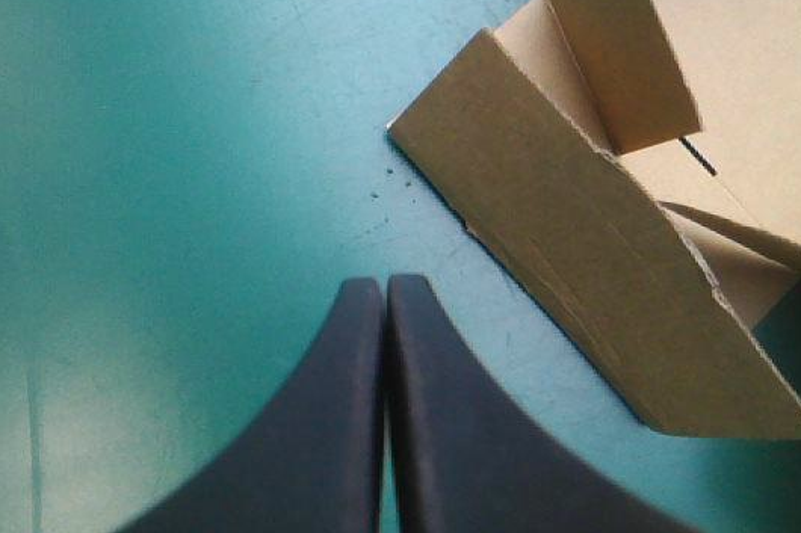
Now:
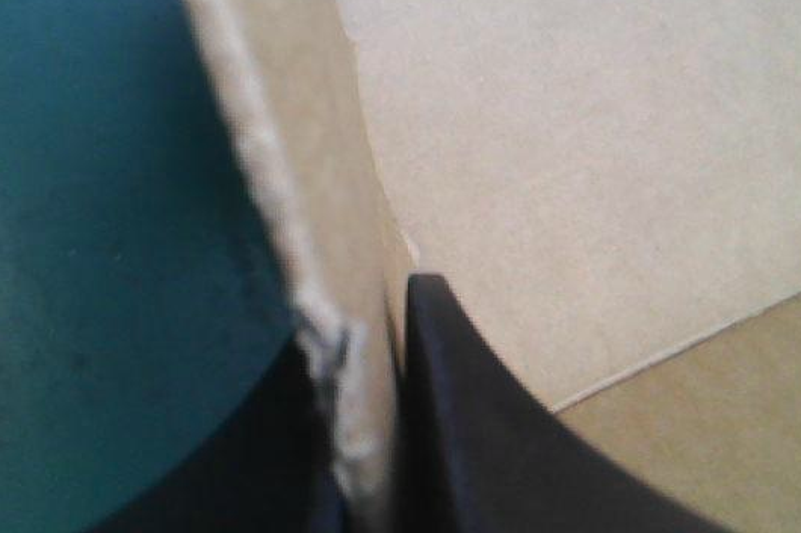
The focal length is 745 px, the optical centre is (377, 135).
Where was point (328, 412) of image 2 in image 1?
on the gripper
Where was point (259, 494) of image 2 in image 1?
on the gripper
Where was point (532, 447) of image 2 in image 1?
on the gripper
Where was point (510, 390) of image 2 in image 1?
on the gripper
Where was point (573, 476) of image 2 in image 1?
on the gripper
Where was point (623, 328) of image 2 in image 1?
out of view
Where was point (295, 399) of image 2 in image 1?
on the gripper
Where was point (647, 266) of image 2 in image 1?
out of view
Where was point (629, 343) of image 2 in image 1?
out of view
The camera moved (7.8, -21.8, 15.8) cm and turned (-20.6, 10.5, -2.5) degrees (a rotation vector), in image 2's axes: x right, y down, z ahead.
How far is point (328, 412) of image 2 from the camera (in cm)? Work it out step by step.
In image 1: it moves with the camera, so can't triangulate
Depth by eye: about 7.7 cm
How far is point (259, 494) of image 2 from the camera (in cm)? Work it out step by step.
In image 1: it moves with the camera, so can't triangulate
Depth by eye: about 6.3 cm
